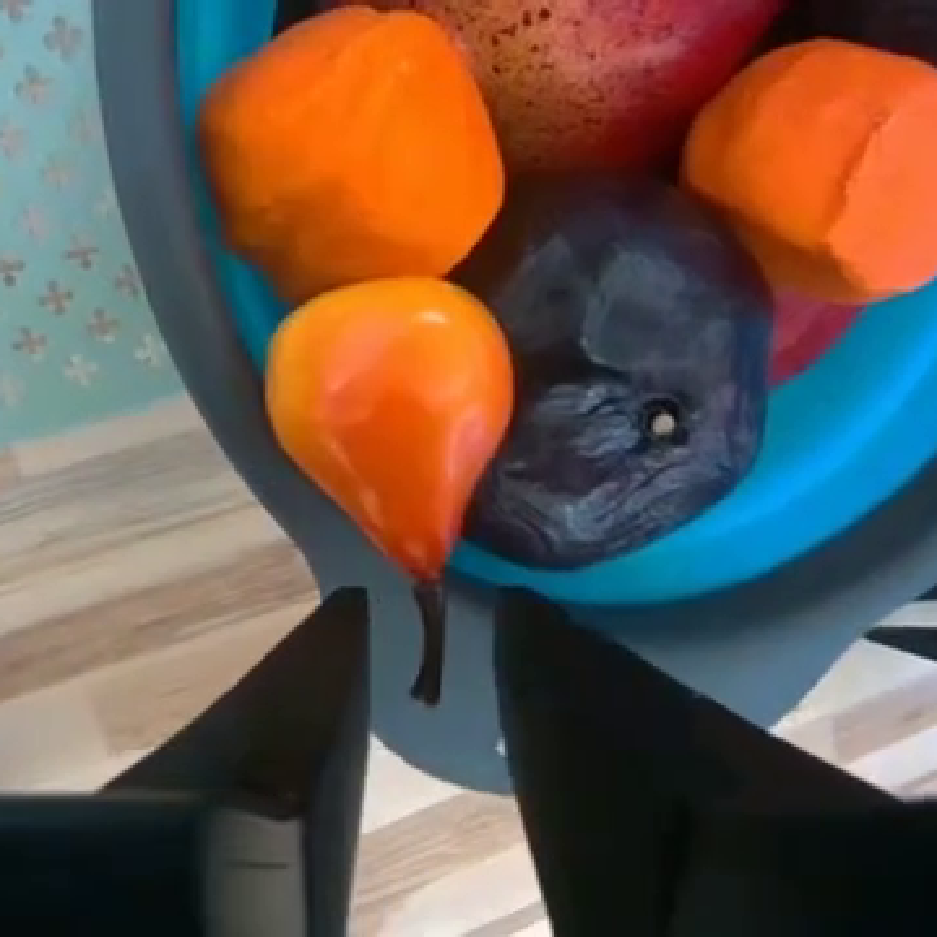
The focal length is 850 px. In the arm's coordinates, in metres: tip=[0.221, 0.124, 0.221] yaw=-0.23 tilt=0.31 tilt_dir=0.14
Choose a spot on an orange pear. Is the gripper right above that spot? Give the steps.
Orange pear: pixel (389, 412)
Going straight down, the gripper lands at: (396, 573)
Gap right in the picture: about -0.008 m
Gap up in the picture: about 0.028 m
Picture right, in the arm's axes = (cos(yaw), sin(yaw)) = (cos(-0.23), sin(-0.23)) = (0.974, -0.228)
Picture up, in the arm's axes = (-sin(yaw), cos(yaw)) = (0.228, 0.974)
Move = gap right * picture right + gap up * picture up = -0.008 * (0.974, -0.228) + 0.028 * (0.228, 0.974) = (-0.001, 0.029) m
Target = tip + move = (0.221, 0.124) + (-0.001, 0.029) = (0.220, 0.153) m
Distance to move = sqrt((-0.001)^2 + 0.029^2) = 0.029 m
Lined up (within 0.02 m)? 0.029 >= 0.02, so no
